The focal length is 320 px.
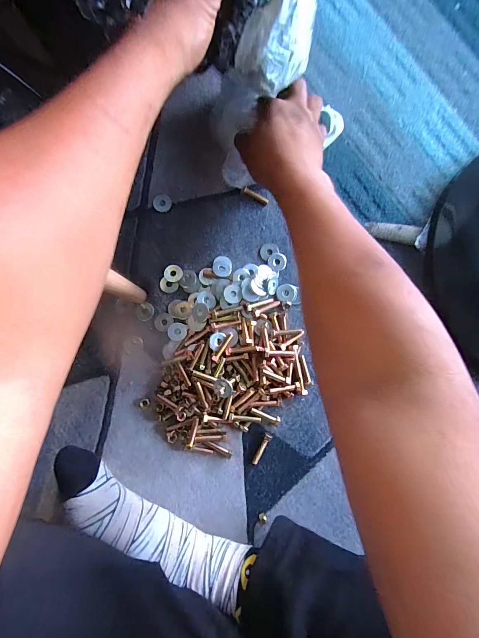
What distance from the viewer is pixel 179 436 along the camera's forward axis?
0.406m

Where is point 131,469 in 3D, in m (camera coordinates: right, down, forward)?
(-0.136, 0.188, 0.404)

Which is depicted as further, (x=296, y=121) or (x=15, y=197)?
(x=296, y=121)

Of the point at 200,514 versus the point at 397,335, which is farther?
the point at 200,514

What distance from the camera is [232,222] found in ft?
1.445

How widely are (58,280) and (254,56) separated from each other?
0.284 metres

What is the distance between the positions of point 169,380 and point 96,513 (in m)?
0.155

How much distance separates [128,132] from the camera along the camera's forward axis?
206mm

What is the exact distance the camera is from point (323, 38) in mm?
463

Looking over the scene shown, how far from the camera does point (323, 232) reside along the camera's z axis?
28.3 cm

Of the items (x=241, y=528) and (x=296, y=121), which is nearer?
(x=296, y=121)

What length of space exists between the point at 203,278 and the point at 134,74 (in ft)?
0.786

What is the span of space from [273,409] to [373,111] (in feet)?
1.426

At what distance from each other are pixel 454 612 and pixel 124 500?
1.008 ft

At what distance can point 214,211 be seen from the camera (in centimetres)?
44.1

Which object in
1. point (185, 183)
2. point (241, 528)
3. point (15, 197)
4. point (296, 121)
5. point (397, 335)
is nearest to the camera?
point (15, 197)

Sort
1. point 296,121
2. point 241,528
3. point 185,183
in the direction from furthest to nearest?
point 185,183, point 241,528, point 296,121

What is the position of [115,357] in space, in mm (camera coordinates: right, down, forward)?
(-161, 51, 420)

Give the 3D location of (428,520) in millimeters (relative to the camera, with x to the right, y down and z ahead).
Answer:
(89, 95, 152)

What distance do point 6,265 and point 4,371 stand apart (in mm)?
44

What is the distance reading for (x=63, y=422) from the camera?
0.409 m

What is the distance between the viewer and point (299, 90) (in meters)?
0.372

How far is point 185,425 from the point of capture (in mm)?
408
